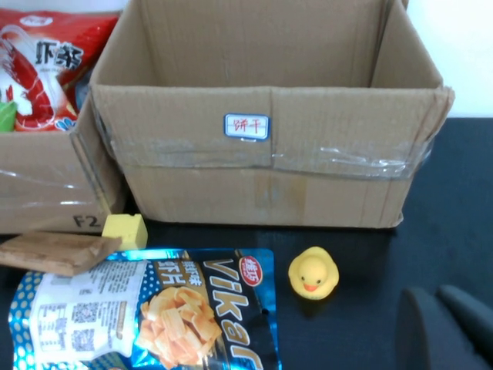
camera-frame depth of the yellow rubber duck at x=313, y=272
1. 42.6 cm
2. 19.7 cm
1. 42.6 cm
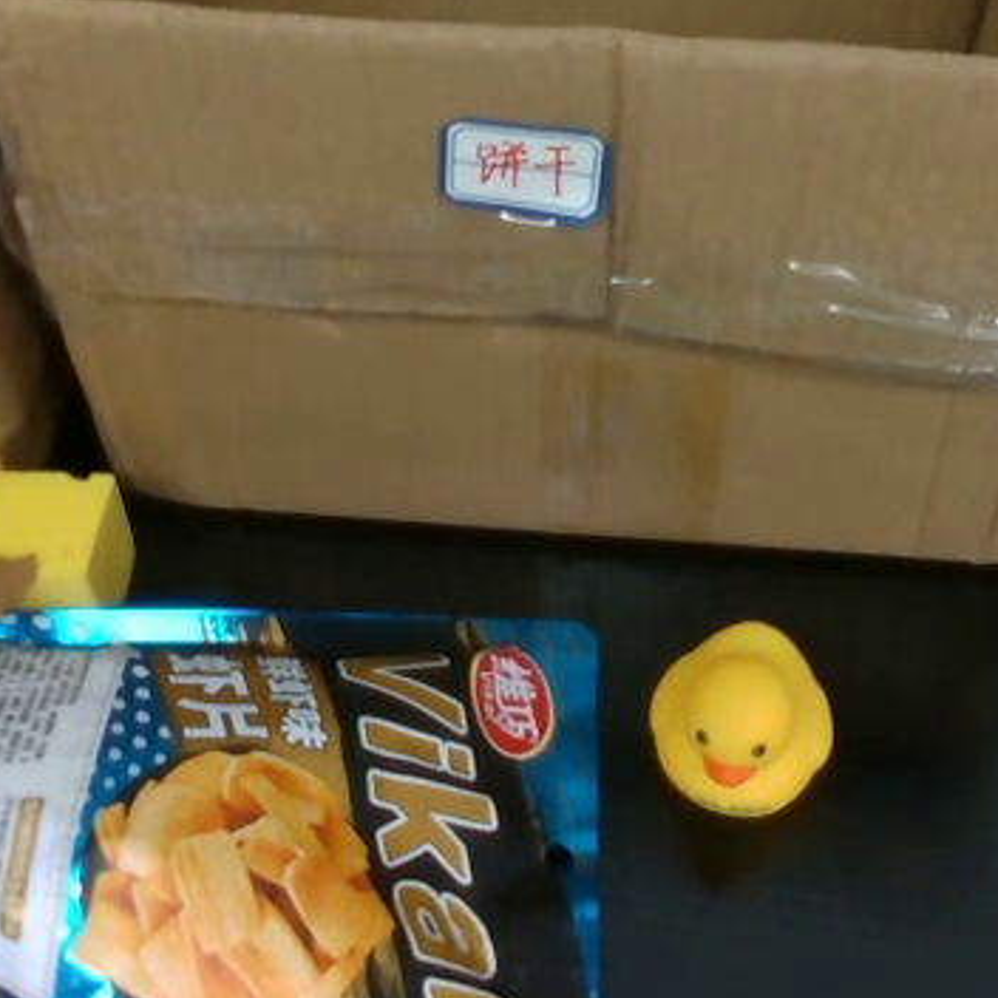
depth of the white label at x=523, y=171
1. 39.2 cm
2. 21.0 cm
1. 39.2 cm
